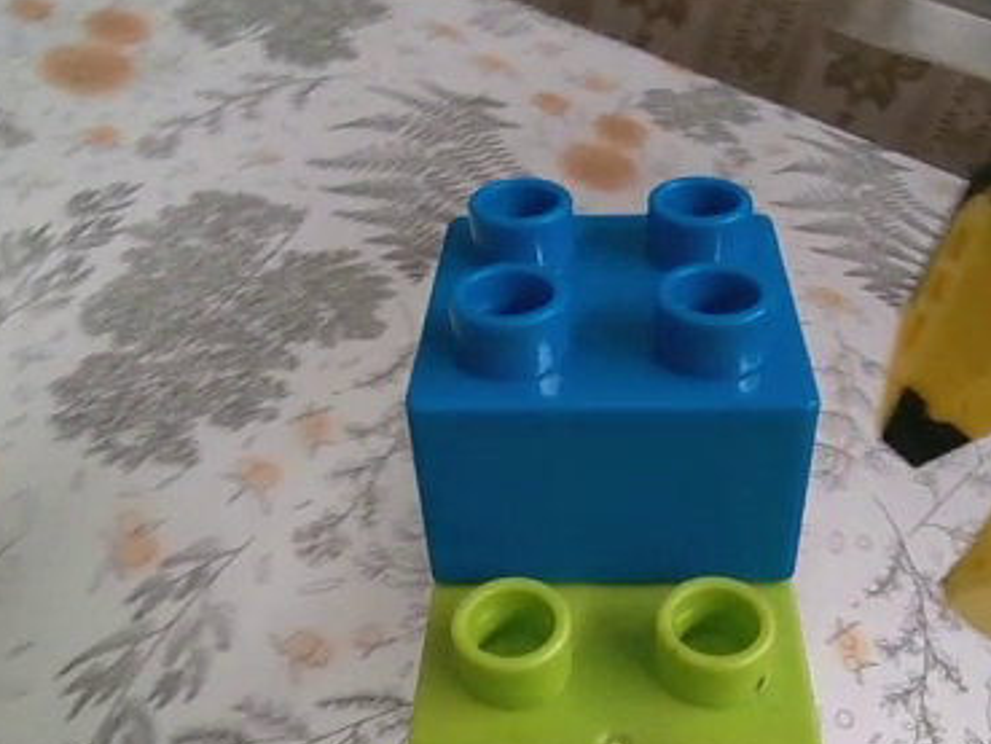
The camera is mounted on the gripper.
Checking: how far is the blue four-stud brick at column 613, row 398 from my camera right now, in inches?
About 3 in.
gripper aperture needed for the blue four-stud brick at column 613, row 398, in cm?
About 3 cm.
